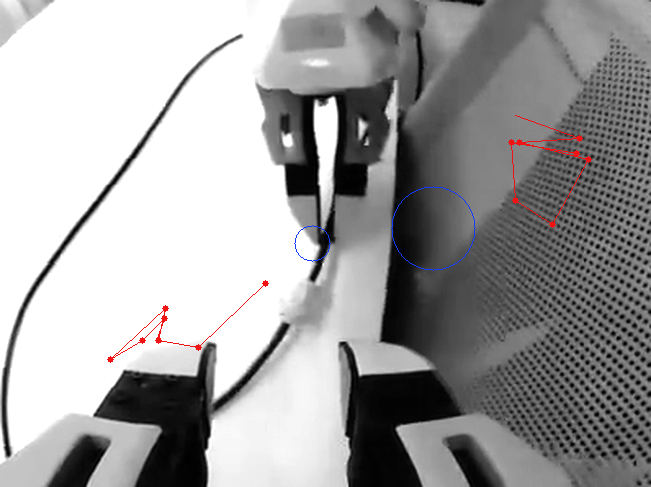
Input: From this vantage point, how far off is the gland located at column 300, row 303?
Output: 0.25 metres
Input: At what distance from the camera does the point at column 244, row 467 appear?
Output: 0.20 metres
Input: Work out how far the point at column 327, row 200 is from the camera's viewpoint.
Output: 0.30 metres
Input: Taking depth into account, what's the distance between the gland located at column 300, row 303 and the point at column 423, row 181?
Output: 0.15 metres
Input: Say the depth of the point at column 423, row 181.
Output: 0.29 metres
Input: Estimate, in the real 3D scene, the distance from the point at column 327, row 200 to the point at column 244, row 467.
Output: 0.23 metres
